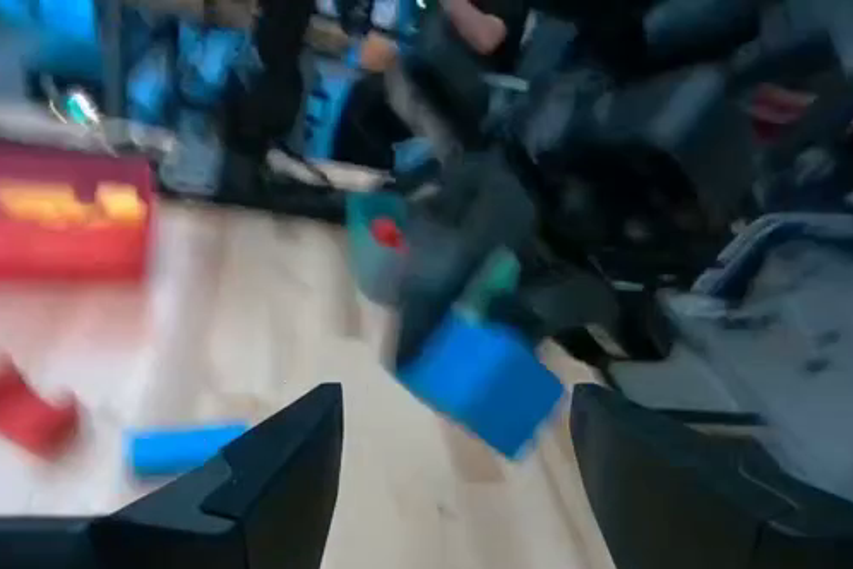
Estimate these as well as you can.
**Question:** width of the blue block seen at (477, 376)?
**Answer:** 3.3 cm.

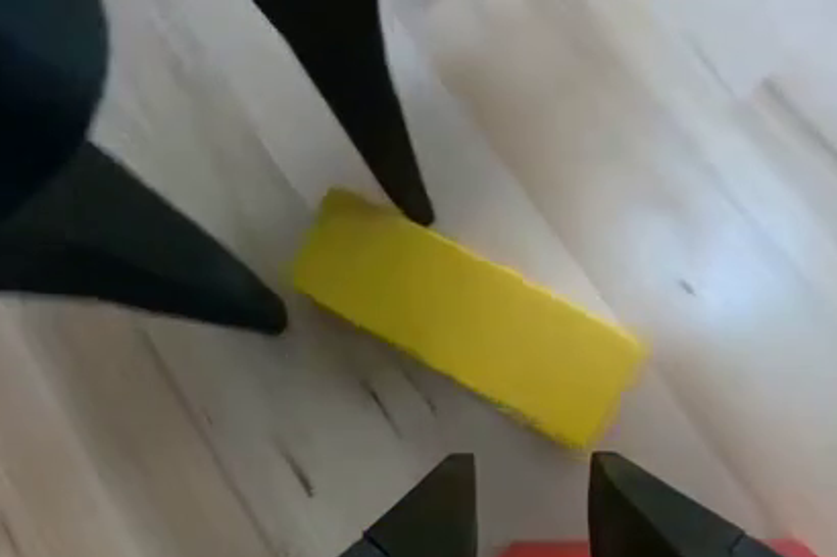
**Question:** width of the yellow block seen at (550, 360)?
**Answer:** 2.4 cm.

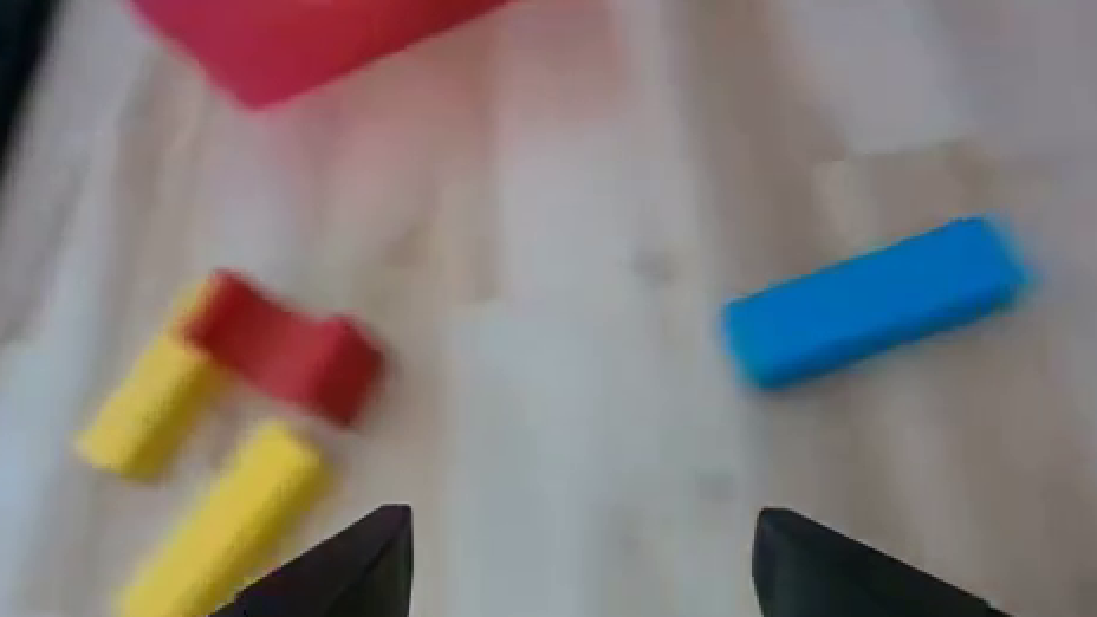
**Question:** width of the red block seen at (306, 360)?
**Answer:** 2.9 cm.

